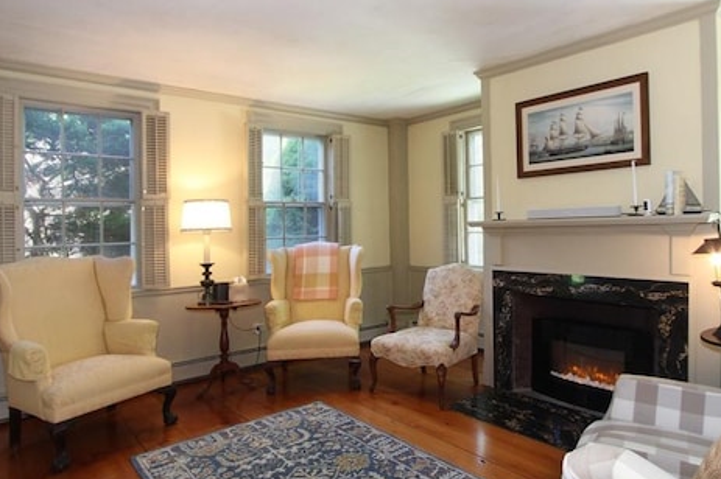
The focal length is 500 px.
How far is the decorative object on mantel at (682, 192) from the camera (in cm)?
274.4
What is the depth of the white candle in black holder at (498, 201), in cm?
374.5
